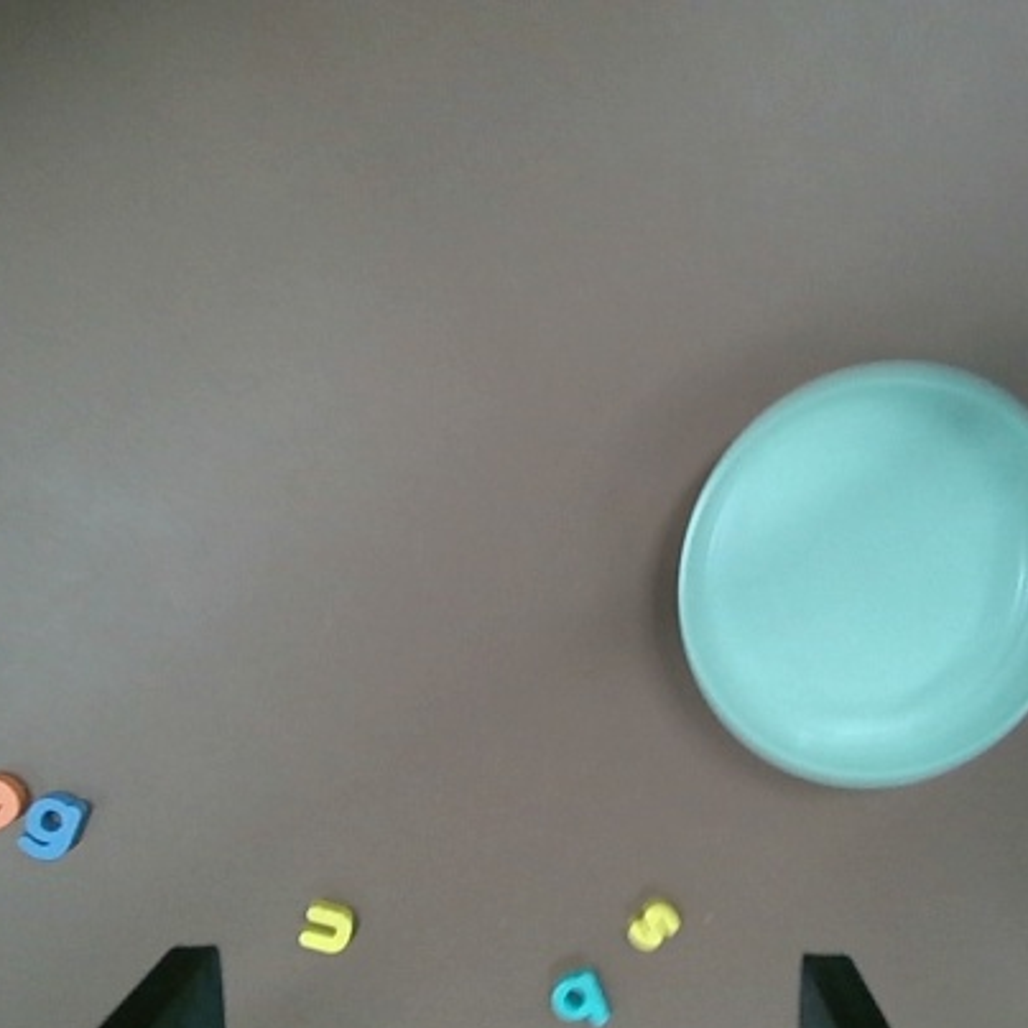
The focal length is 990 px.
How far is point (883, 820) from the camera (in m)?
0.516
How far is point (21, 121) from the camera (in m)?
0.420
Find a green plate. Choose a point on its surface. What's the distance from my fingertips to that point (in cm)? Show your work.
Where the fingertips would meet: pixel (520, 975), depth: about 16.4 cm
Green plate: pixel (886, 572), depth: about 48.2 cm
Forward = object depth - fingertip depth = 48.2 - 16.4 = 31.8 cm
Right of the fingertips: about 15.8 cm
Down from the fingertips: about -8.1 cm
Distance = sqrt(forward^2 + right^2 + down^2) = sqrt(31.8^2 + 15.8^2 + (-8.1)^2) = 36.4 cm
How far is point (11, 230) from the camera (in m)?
0.428
